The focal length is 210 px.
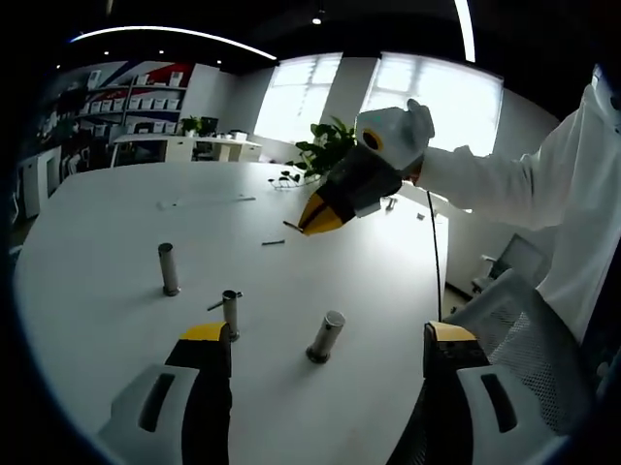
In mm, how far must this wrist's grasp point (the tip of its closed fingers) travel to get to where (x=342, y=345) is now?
133

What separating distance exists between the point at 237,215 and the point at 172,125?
16.594 feet

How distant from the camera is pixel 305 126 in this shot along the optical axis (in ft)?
10.19

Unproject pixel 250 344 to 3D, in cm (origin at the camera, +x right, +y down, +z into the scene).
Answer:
(-7.8, 11.5, 18.9)

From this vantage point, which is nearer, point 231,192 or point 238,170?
point 231,192

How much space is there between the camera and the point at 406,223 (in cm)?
89.7

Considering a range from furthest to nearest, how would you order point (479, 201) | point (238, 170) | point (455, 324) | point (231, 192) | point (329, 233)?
1. point (238, 170)
2. point (231, 192)
3. point (329, 233)
4. point (455, 324)
5. point (479, 201)

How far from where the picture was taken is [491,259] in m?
1.44

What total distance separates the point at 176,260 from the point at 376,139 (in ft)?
1.05

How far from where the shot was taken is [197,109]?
12.079 ft

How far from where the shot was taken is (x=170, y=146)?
1943 mm

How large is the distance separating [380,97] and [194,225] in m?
2.83

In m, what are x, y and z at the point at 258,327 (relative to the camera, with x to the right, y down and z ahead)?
(-0.075, 0.105, 0.214)

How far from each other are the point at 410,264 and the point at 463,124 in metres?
2.33

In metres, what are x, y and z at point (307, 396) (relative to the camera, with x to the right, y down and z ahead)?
(-0.016, 0.153, 0.153)

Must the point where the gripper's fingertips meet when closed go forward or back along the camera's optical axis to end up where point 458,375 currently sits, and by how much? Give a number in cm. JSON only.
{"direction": "back", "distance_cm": 6.1}

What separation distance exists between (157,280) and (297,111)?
12.211 feet

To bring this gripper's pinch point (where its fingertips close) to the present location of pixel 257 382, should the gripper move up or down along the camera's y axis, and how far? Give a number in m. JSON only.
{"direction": "down", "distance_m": 0.079}

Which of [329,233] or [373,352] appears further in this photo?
[329,233]

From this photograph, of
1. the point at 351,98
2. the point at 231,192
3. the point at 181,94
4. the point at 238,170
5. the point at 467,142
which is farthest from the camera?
the point at 181,94

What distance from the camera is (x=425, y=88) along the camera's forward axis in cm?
185.5

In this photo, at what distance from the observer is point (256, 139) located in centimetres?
379.9

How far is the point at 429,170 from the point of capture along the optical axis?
0.23 meters

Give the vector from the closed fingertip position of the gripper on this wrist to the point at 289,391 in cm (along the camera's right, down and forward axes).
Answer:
(-3.6, 8.9, 3.7)

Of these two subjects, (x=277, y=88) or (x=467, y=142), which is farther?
(x=277, y=88)

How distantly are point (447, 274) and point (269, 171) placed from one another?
2.23 meters

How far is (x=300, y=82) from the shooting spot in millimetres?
2998
